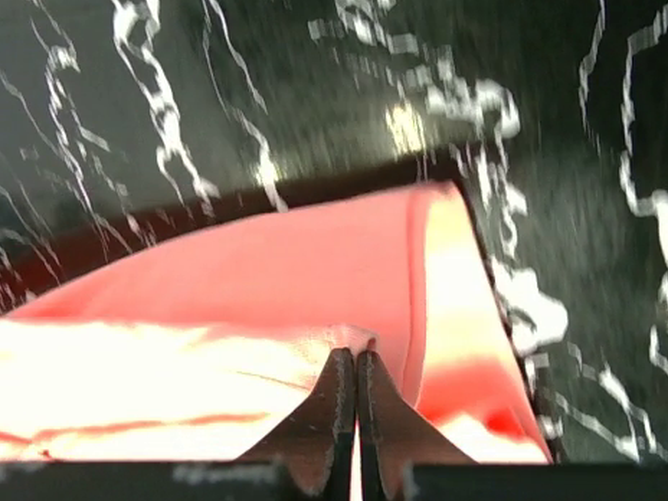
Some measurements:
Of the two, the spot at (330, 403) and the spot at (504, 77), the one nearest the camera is the spot at (330, 403).
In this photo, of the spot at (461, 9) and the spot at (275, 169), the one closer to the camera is the spot at (461, 9).
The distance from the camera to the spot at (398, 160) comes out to 20.8 cm.
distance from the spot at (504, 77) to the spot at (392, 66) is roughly 3.8 cm
